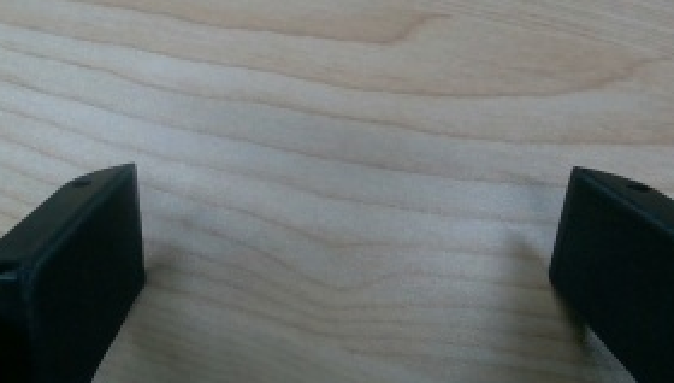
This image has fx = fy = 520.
1. Would the spot at 660,210 be more than 6 inches from the camera in this shot?
No.
2. How far from the spot at 660,210 is the spot at 143,66? (in inches)
The segment joining the spot at 143,66 and the spot at 660,210 has a length of 4.2 inches.
3. Given the spot at 49,230 and the spot at 347,249, return the one farther from the camera.
In terms of distance to the camera, between the spot at 49,230 and the spot at 347,249 the larger belongs to the spot at 347,249.
4. Is the spot at 352,184 nearer than 2 inches to the camera or not?
No.
5. how far the spot at 521,203 from the spot at 347,249
(in inches)
The distance of the spot at 521,203 from the spot at 347,249 is about 1.5 inches.
